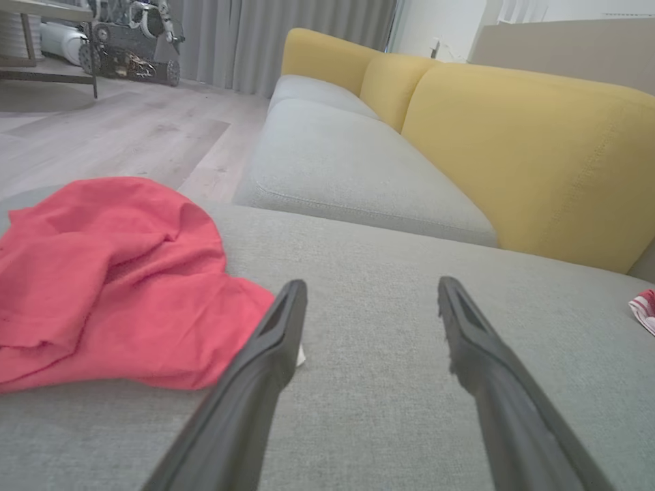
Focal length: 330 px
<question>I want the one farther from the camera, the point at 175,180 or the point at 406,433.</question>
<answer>Looks like the point at 175,180.</answer>
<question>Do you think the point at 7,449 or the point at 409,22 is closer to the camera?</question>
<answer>The nearer one is the point at 7,449.</answer>
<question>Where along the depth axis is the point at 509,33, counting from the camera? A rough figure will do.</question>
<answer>Roughly 1365 mm from the viewpoint.</answer>
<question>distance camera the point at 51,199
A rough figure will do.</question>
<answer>284 mm or so.</answer>
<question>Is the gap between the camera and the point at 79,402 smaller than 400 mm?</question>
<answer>Yes</answer>
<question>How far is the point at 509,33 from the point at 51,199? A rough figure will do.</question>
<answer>Somewhere around 1714 mm.</answer>
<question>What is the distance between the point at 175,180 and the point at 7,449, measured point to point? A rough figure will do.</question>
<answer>approx 1295 mm</answer>
